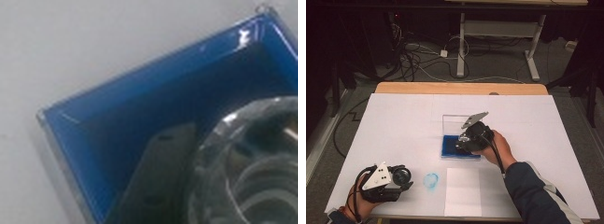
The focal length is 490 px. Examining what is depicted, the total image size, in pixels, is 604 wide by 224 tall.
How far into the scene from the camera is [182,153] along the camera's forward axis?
0.093m

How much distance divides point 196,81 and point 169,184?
8.3 cm

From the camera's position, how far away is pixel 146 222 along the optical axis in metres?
0.076

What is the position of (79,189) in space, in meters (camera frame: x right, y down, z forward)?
(-0.020, 0.023, 0.150)

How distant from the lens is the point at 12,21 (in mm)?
199

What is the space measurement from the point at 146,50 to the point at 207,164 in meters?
0.106

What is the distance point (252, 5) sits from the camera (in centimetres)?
19.0

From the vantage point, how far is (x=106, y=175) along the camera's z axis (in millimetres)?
149

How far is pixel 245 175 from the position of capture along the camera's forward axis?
0.084 m

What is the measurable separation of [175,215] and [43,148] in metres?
0.103

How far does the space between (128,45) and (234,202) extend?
0.115m

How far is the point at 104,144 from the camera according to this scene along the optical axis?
0.154 m

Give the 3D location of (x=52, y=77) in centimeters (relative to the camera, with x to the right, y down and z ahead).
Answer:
(-3.3, -1.2, 18.5)

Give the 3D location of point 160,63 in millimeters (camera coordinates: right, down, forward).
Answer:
(4, -16, 164)

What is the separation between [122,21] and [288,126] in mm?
119

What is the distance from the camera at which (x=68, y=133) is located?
0.156m

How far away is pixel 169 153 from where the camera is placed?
93mm
